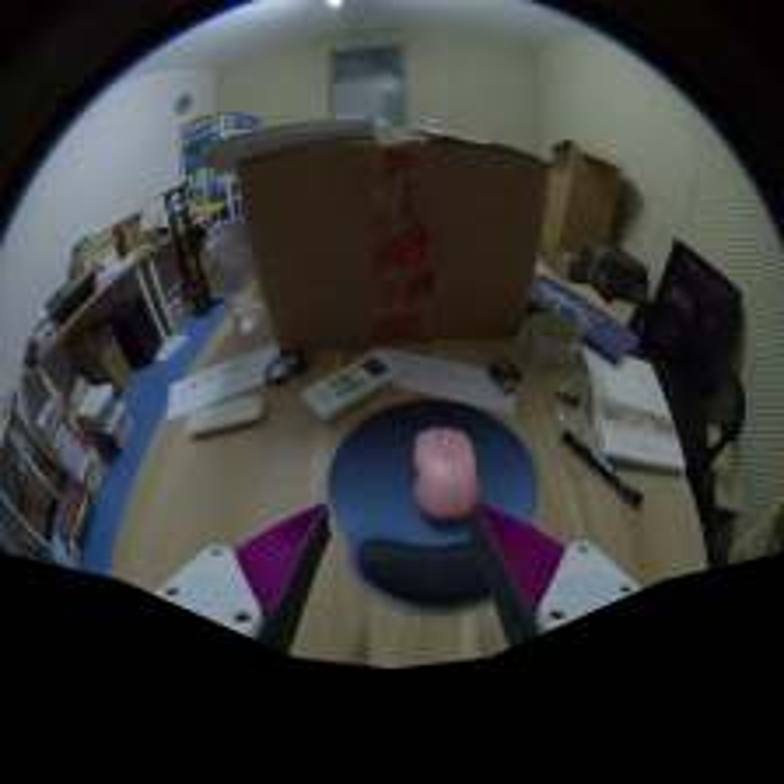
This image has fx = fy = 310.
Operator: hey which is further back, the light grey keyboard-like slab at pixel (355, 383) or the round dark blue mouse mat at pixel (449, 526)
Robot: The light grey keyboard-like slab.
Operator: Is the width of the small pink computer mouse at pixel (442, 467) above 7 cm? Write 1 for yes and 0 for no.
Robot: 0
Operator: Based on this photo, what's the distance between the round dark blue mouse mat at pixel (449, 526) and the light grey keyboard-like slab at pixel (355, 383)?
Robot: 21.9 cm.
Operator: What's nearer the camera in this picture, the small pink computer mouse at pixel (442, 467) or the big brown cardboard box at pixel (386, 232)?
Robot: The small pink computer mouse.
